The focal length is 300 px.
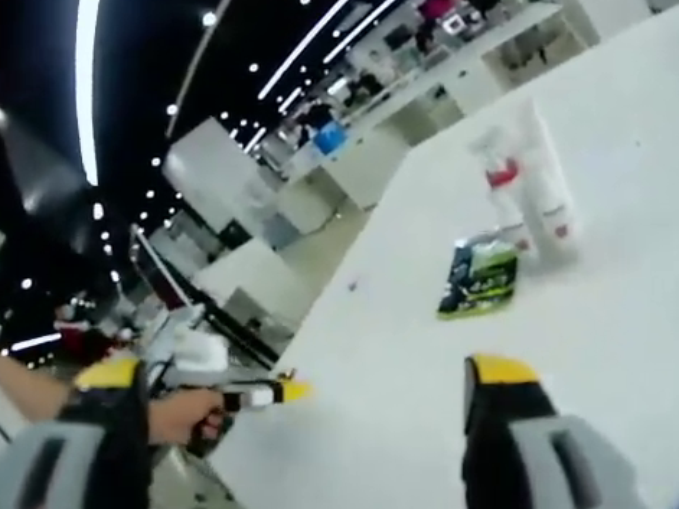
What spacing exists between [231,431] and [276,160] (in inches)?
181.76

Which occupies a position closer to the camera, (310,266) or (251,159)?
(310,266)

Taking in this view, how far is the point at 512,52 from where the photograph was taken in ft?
7.411

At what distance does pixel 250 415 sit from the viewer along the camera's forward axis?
500 mm

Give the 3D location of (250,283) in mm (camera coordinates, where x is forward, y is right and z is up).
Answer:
(2079, -631, -211)

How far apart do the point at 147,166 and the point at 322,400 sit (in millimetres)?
5216

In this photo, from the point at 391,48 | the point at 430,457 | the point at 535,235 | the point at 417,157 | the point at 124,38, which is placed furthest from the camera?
the point at 391,48

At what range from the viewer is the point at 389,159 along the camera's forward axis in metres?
2.764

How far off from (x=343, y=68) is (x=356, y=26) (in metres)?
0.932

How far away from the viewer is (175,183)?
437.7 centimetres

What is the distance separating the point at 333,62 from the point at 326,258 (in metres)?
3.765

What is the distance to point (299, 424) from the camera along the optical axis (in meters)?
0.406

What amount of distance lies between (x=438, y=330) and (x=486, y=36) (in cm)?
298.2

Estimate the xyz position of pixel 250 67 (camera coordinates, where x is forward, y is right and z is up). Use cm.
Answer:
(401.1, -137.6, 300.1)

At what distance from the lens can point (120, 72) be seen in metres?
2.020

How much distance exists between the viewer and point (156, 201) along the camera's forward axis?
4.505 metres

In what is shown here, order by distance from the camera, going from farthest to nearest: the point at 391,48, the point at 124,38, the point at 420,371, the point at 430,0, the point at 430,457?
the point at 391,48, the point at 430,0, the point at 124,38, the point at 420,371, the point at 430,457

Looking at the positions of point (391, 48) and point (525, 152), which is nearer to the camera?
point (525, 152)

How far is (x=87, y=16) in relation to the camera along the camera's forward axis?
32.17 inches

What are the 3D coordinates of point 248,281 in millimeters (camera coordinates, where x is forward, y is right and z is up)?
(2072, -639, -201)

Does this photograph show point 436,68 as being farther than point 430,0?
No

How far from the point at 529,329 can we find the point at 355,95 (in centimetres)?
542.5

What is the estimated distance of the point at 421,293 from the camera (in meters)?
0.462
